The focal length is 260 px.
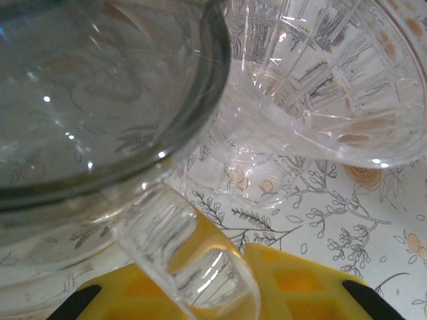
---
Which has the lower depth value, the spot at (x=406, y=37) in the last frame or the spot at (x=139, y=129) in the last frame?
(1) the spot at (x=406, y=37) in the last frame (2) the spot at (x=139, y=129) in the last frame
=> 2
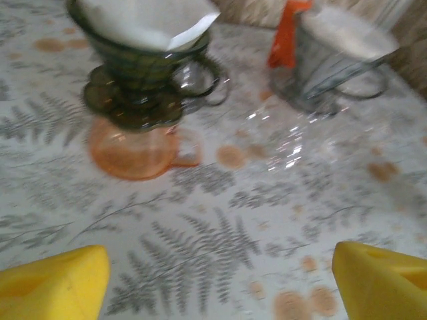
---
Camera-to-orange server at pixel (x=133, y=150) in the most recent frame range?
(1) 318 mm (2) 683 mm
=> 1
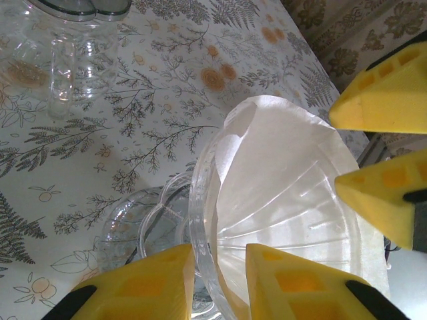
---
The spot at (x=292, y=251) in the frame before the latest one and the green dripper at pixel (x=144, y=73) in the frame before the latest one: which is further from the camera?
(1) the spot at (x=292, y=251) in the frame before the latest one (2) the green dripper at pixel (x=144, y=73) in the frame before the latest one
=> 1
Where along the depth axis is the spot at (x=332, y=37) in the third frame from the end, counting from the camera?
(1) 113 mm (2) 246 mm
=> 2
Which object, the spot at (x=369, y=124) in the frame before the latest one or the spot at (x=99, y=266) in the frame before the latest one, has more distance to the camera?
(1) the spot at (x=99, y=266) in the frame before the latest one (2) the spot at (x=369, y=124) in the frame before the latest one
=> 2
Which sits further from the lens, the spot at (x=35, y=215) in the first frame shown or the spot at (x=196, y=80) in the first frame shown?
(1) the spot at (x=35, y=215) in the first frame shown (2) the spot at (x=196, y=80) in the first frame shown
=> 2
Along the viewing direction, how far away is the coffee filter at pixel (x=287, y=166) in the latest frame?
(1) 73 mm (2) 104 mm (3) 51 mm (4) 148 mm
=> 4
